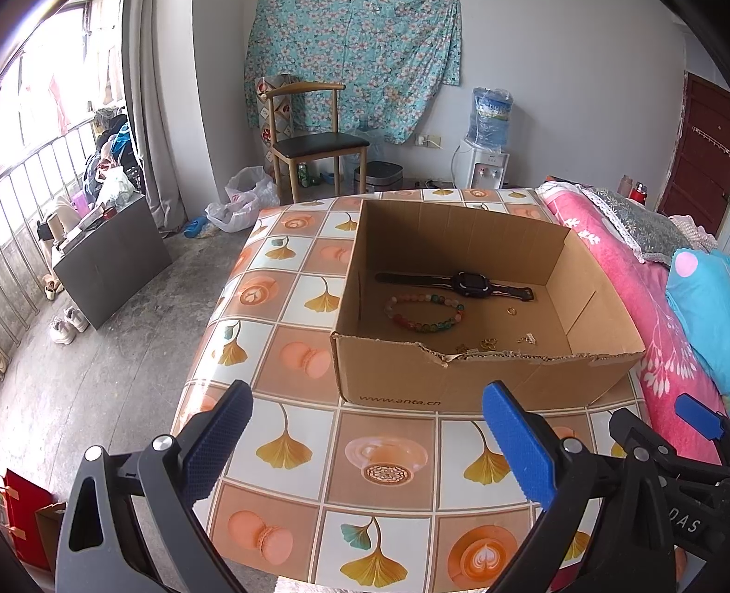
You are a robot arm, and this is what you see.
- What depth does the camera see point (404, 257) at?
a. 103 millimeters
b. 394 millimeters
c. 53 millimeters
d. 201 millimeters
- b
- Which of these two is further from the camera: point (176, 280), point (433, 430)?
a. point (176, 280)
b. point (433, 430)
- a
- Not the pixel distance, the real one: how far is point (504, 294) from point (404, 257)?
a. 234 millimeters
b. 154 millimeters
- b
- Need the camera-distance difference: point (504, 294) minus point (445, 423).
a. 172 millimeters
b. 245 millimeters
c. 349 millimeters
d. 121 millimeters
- d
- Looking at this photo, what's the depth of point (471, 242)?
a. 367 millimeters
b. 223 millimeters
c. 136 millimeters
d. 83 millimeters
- a
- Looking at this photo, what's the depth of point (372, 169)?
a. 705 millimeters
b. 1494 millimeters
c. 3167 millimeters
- b
